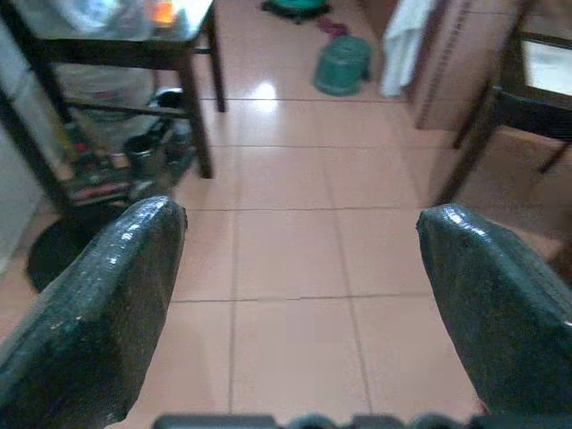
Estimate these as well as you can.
Ranking point (515, 21) and point (498, 231) by depth, the farther comes out as point (515, 21).
Comparing point (423, 51) and point (65, 107), the smaller distance from the camera belongs to point (65, 107).
The z-distance from the camera to point (510, 295) is 6 centimetres.
The distance from the camera to point (455, 181) is 86 centimetres.
The distance from point (498, 231) to point (423, 51) is 131 centimetres.
The distance from the camera to point (89, 174) is 99 centimetres.
